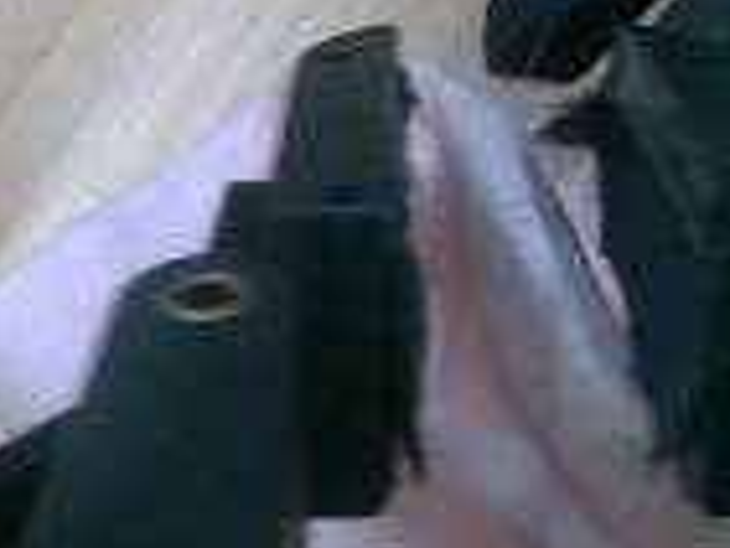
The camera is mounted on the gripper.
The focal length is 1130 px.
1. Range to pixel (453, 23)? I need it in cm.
Around 16.4 cm
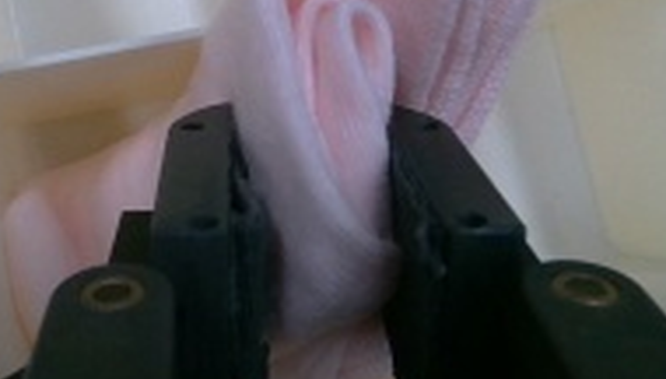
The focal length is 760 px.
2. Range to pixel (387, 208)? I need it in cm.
Around 8.8 cm
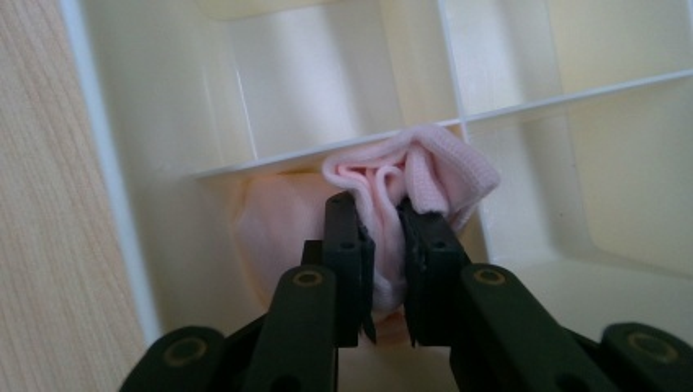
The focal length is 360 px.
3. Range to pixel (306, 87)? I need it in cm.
Around 13.1 cm
